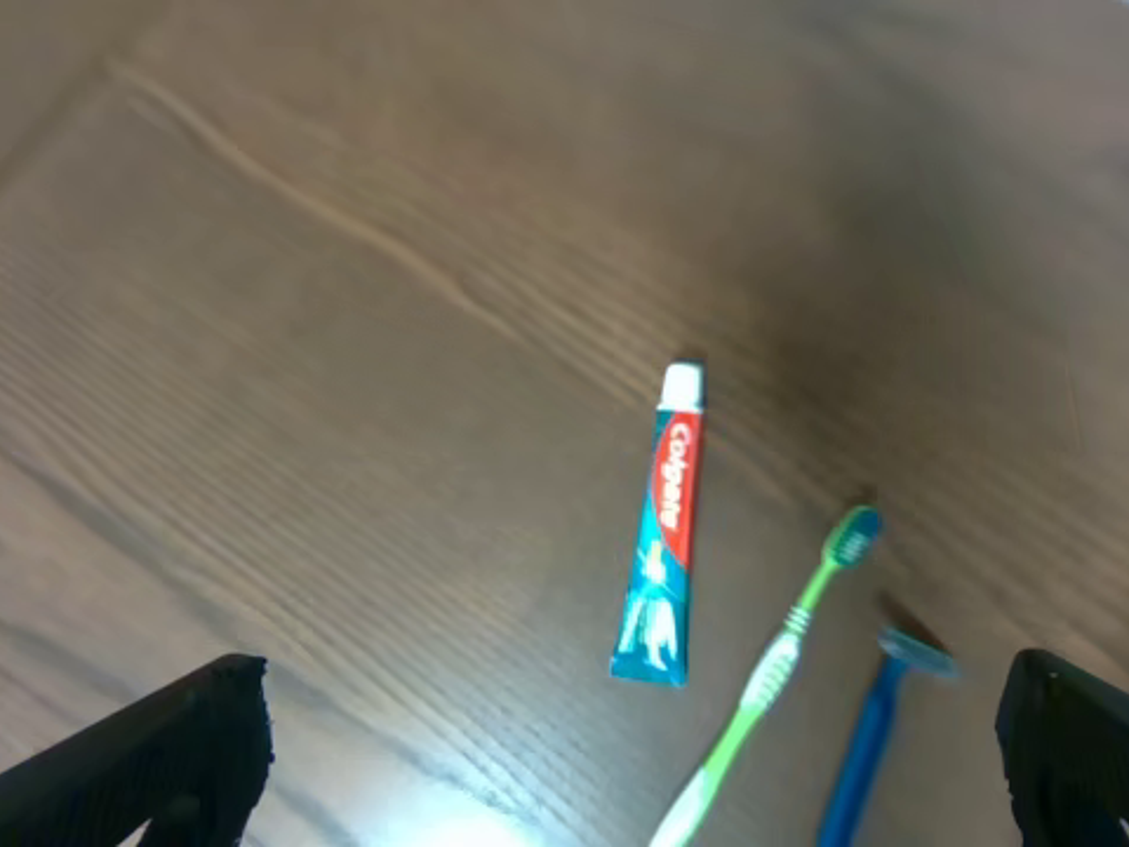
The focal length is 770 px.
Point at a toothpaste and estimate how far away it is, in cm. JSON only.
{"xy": [647, 659], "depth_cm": 34.8}
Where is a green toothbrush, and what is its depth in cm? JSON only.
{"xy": [857, 530], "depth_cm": 35.9}
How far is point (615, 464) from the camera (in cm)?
36.9
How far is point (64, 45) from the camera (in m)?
0.427
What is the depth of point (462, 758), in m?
0.344
